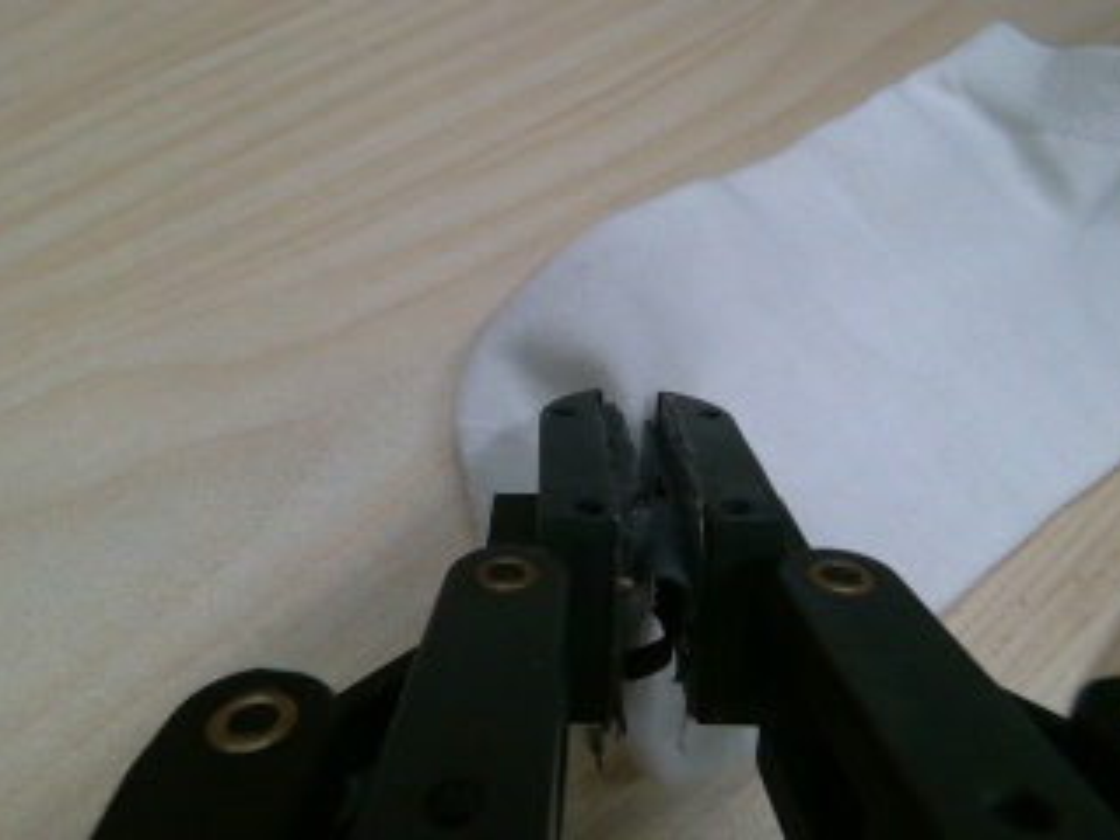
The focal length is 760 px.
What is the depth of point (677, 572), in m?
0.084
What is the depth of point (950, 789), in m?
0.048
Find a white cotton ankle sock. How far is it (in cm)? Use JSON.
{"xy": [936, 292], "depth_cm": 13.2}
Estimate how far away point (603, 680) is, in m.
0.078
